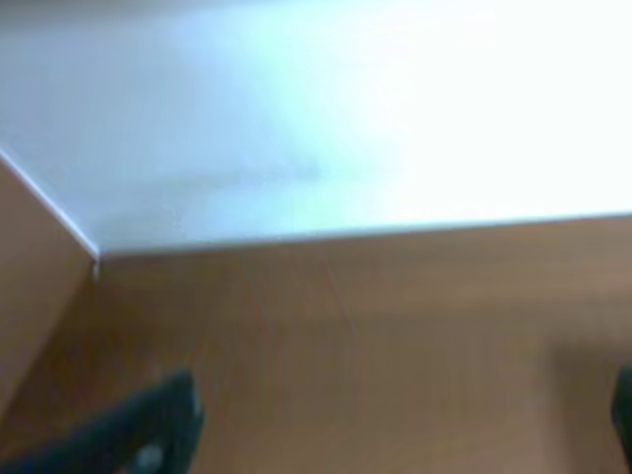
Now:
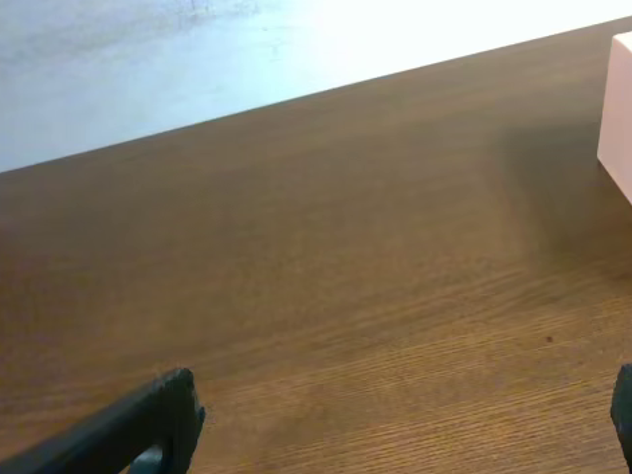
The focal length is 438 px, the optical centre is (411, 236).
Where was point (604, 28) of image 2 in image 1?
out of view
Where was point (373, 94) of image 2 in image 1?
[451, 247]
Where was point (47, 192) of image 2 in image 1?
[180, 291]
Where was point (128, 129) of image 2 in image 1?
[242, 235]
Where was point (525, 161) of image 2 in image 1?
[567, 382]
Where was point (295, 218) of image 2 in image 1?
[387, 392]
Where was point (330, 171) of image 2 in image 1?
[414, 343]
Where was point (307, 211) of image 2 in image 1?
[396, 387]
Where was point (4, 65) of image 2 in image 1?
[159, 190]
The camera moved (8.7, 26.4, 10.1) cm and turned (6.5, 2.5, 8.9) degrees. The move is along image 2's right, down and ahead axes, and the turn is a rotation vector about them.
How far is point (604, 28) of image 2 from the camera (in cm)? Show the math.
Same point in image 1: out of view, so can't triangulate
Estimated depth: about 57.2 cm
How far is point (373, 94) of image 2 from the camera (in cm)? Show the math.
Same point in image 1: (451, 247)
Lens distortion: small
Corrected for the turn = (451, 247) rotated by (-6.5, -2.5, -8.9) degrees = (437, 292)
Disparity in y = 292 - 94 = 198 px
Pixels from centre = 292 - 236 = 56 px
Depth = (focal length * move down - pixels from centre * move ahead) / disparity = (438 * 26.4 - 56 * 10.1) / 198 = (11563.2 - 565.6) / 198 = 10997.6 / 198 = 55.5 cm
